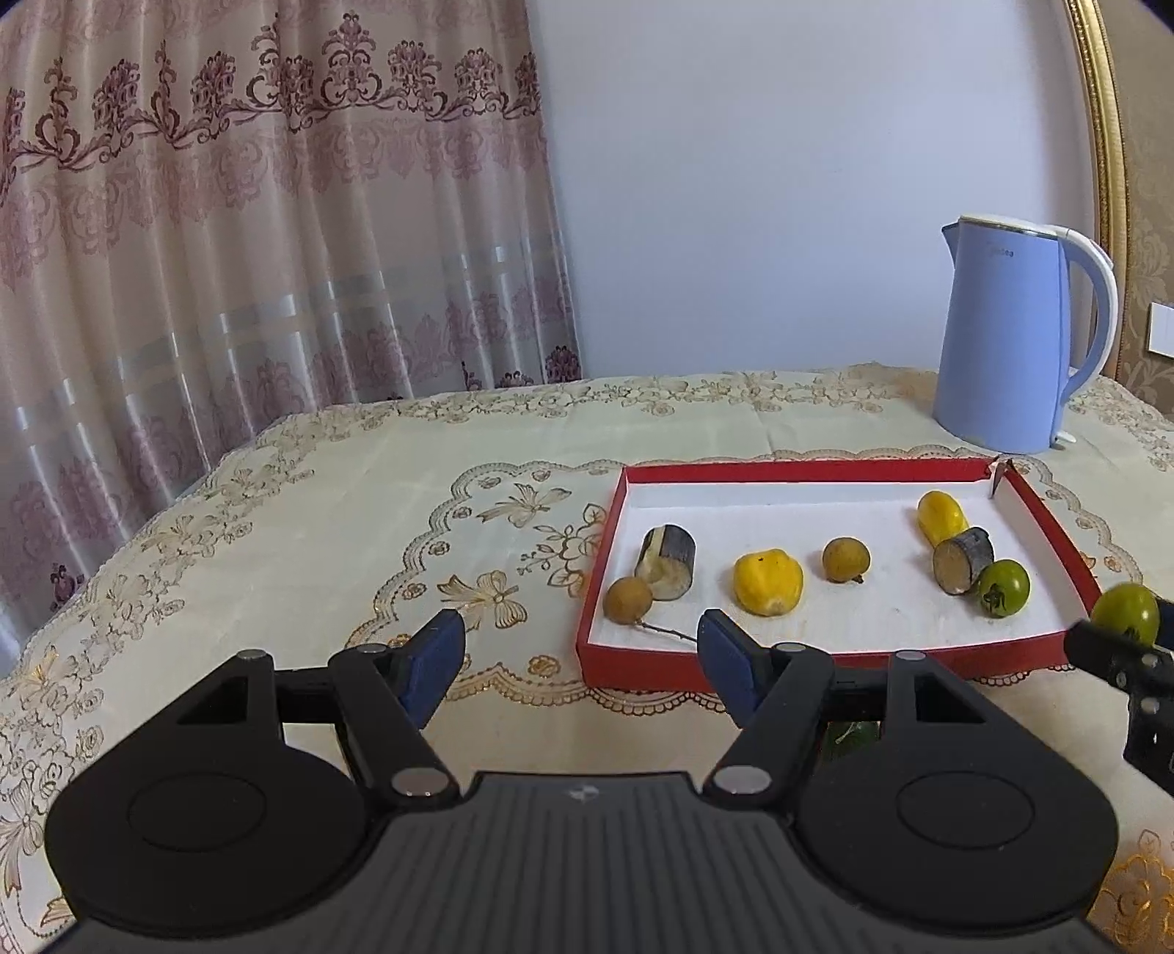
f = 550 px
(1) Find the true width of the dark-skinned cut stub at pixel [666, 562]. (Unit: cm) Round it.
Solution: The dark-skinned cut stub at pixel [666, 562]: about 3 cm.
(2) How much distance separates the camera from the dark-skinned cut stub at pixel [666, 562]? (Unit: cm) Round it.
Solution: It's roughly 32 cm from the lens.
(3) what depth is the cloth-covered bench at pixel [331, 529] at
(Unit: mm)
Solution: Roughly 455 mm.
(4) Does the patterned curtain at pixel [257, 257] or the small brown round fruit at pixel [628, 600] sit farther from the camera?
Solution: The patterned curtain is farther.
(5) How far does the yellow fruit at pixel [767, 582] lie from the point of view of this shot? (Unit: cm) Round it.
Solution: Around 30 cm.
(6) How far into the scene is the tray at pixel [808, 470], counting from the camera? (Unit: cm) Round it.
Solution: Roughly 39 cm.
